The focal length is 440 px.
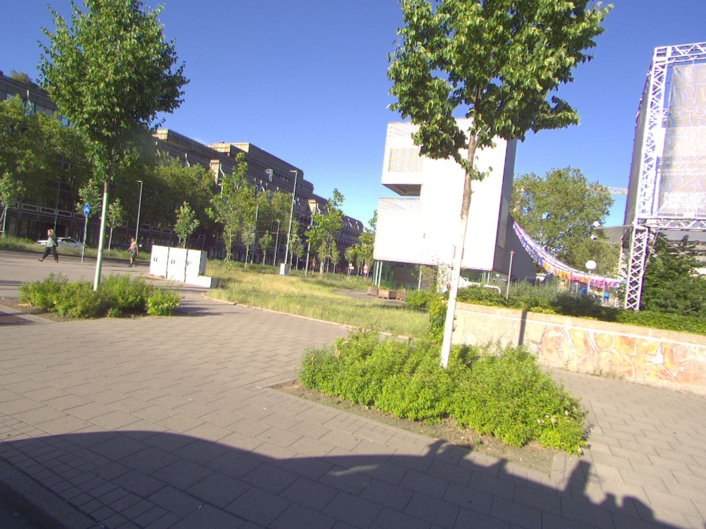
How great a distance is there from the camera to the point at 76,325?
6783 millimetres

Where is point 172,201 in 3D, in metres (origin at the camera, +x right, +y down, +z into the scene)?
(-30.69, -10.20, 72.77)

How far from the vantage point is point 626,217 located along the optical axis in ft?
57.7

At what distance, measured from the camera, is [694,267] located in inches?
576

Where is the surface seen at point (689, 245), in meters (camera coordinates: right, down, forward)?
(12.47, -0.66, 16.79)

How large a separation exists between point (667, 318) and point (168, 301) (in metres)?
12.6

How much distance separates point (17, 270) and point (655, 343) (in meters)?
18.9

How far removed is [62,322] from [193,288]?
10.1 m

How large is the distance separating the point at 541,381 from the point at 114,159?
28.0 feet

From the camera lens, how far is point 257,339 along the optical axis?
7358 millimetres

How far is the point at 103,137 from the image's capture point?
27.6ft

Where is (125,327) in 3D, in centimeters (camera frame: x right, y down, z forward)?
(-376, 101, 700)

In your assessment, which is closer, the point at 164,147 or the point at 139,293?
the point at 139,293

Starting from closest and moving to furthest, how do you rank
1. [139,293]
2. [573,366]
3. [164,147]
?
[573,366]
[139,293]
[164,147]

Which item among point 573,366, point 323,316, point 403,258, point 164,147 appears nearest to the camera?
point 573,366

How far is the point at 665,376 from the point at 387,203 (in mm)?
29348

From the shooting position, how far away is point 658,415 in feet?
18.6

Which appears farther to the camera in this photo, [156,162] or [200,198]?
[200,198]

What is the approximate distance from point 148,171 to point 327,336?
5.01 m

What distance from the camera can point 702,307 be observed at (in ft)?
42.3

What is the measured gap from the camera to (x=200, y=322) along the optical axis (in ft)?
27.5

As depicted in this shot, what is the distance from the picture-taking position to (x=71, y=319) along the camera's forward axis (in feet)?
23.6

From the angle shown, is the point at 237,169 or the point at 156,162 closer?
the point at 156,162
